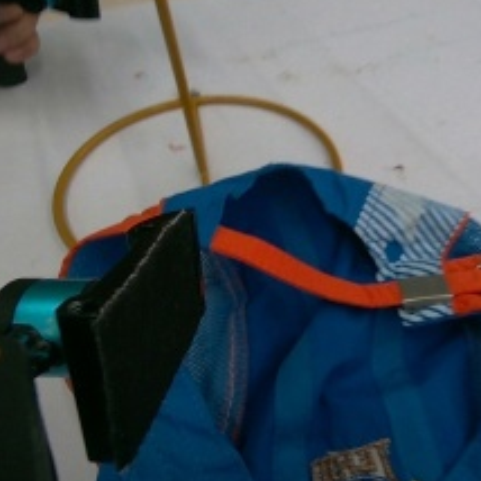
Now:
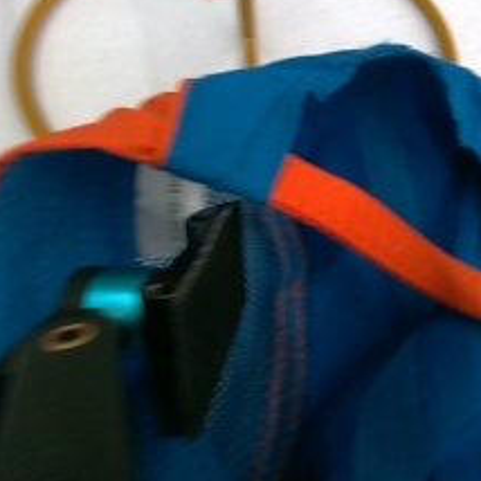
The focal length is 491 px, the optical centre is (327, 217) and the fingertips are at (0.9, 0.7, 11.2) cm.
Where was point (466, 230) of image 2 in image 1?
[344, 263]
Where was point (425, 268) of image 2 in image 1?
[311, 281]
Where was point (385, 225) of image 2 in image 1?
[284, 261]
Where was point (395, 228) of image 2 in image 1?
[291, 262]
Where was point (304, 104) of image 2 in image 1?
[225, 201]
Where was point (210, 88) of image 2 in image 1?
[178, 200]
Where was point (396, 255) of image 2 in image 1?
[296, 278]
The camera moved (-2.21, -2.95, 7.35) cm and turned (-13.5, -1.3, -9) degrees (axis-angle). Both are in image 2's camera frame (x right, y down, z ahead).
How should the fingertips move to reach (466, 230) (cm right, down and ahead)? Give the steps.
In image 1: (344, 263)
Lens distortion: small
With the camera's turn undone = (344, 263) rotated by (13.5, 1.3, 9) degrees = (357, 150)
Shift in x = 357 - 466 = -109 px
Pixels from centre = 357 - 327 = 30 px
Depth = (focal length * move right - pixels from centre * move ahead) / shift = (491 * (-2.21) - 30 * 7.35) / (-109) = (-1085.11 - 220.5) / (-109) = -1305.61 / (-109) = 12.0 cm
Right of the camera = (x - centre x) * depth / focal length = (466 - 327) * 12.0 / 491 = 3.4 cm
Down from the camera = (y - centre y) * depth / focal length = (230 - 217) * 12.0 / 491 = 0.3 cm
Offset = (right, down, depth) - fingertips = (3.4, 0.3, 12.0) - (0.9, 0.7, 11.2) = (2.5, -0.4, 0.8) cm
Between the fingers? maybe
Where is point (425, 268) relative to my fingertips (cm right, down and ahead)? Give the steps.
In image 1: (311, 281)
Lens distortion: small
With the camera's turn undone = (311, 281) rotated by (13.5, 1.3, 9) degrees = (321, 163)
Shift in y = 163 - 268 = -105 px
Pixels from centre = 163 - 217 = -54 px
Depth = (focal length * move down - pixels from centre * move ahead) / shift = (491 * (-2.95) - (-54) * 7.35) / (-105) = (-1448.45 - (-396.9)) / (-105) = -1051.55 / (-105) = 10.0 cm
Right of the camera = (x - centre x) * depth / focal length = (425 - 327) * 10.0 / 491 = 2.0 cm
Down from the camera = (y - centre y) * depth / focal length = (268 - 217) * 10.0 / 491 = 1.0 cm
Offset = (right, down, depth) - fingertips = (2.0, 1.0, 10.0) - (0.9, 0.7, 11.2) = (1.1, 0.3, -1.2) cm
Between the fingers? yes
